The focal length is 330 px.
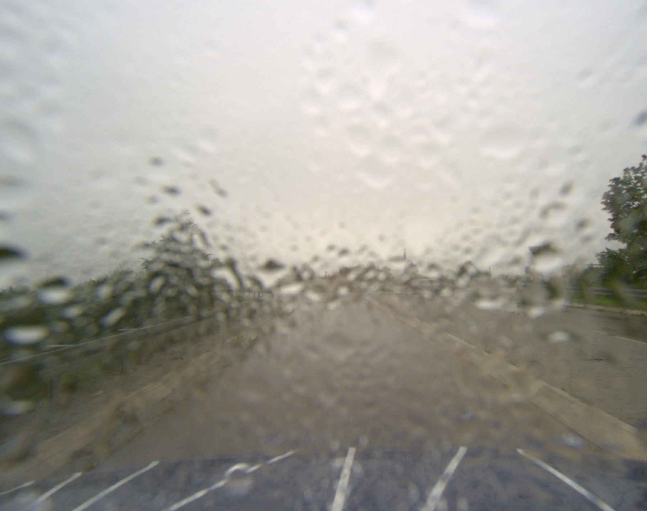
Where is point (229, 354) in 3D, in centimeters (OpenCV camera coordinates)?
(-212, 229, 761)

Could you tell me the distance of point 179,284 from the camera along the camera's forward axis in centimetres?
2206

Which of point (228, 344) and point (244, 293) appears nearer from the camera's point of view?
point (228, 344)

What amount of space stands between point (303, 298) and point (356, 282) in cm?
1239

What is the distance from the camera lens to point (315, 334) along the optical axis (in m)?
9.69

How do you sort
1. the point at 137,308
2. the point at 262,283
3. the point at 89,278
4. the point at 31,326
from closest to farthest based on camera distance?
the point at 137,308 → the point at 89,278 → the point at 31,326 → the point at 262,283

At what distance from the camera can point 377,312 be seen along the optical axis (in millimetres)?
14750

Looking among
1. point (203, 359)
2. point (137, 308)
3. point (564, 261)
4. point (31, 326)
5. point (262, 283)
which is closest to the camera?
point (203, 359)

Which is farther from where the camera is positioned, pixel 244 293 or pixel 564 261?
pixel 564 261

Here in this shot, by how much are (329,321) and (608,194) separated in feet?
94.1

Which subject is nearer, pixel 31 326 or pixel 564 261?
pixel 31 326

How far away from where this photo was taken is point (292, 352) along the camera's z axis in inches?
299

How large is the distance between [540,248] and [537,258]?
2.51 feet

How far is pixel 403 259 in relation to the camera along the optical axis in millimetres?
23423

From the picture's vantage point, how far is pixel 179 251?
2369 centimetres

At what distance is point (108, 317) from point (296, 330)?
1445 centimetres

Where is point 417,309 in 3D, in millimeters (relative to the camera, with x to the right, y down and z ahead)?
(4159, 2347, 13823)

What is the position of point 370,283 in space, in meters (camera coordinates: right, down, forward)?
(5.50, 3.26, 36.45)

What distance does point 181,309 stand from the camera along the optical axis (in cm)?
2091

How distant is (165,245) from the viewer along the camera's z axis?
23.0 metres

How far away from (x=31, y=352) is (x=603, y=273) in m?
49.4

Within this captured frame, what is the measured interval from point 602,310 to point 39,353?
39.8 meters

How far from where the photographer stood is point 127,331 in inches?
804
